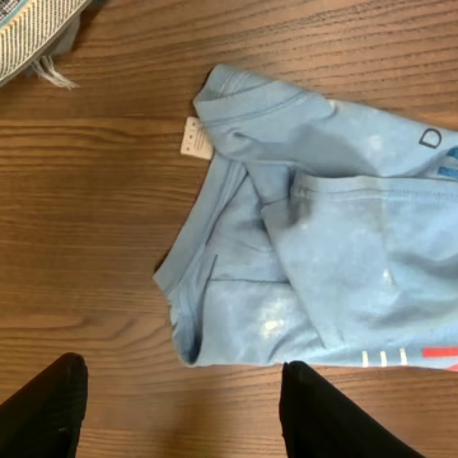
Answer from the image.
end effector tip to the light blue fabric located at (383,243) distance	256mm
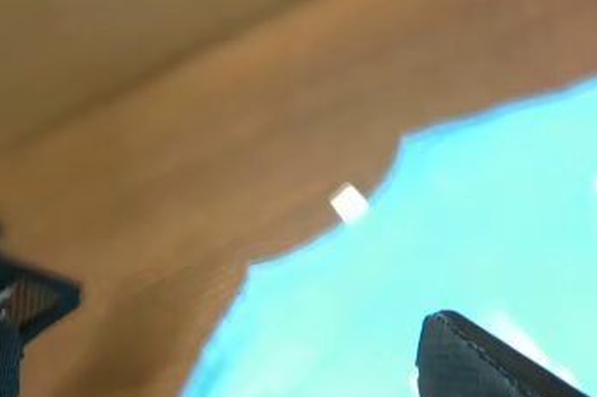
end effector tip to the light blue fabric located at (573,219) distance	448mm
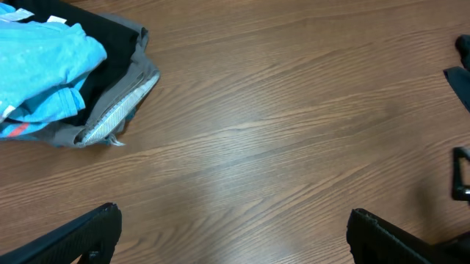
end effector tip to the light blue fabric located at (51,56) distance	391mm
